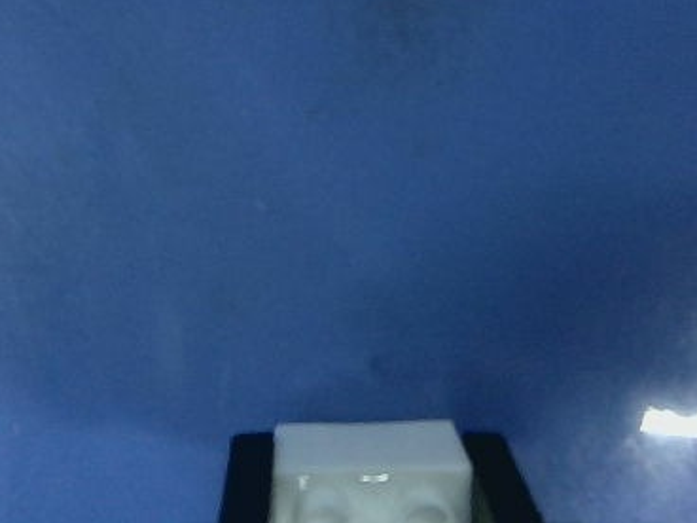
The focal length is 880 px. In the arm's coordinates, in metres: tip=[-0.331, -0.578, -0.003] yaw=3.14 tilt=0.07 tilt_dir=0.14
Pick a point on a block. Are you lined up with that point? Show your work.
Block: at (372, 497)
Going straight down, the gripper lands at: (376, 478)
Gap right in the picture ≈ -0.001 m
Gap up in the picture ≈ 0.010 m, after correcting for the viewing angle (in raw pixels, the point is below the landing spot)
Picture right, in the arm's axes = (cos(yaw), sin(yaw)) = (cos(3.14), sin(3.14)) = (-1.000, 0.002)
Picture up, in the arm's axes = (-sin(yaw), cos(yaw)) = (-0.002, -1.000)
Move = gap right × picture right + gap up × picture up = -0.001 × (-1.000, 0.002) + 0.010 × (-0.002, -1.000) = (0.001, -0.010) m
New position = tip + move = (-0.331, -0.578) + (0.001, -0.010) = (-0.330, -0.588) m
Length of the move = √(0.001² + (-0.010)²) = 0.010 m
Lined up (within 0.02 m)? 0.010 < 0.02, so yes
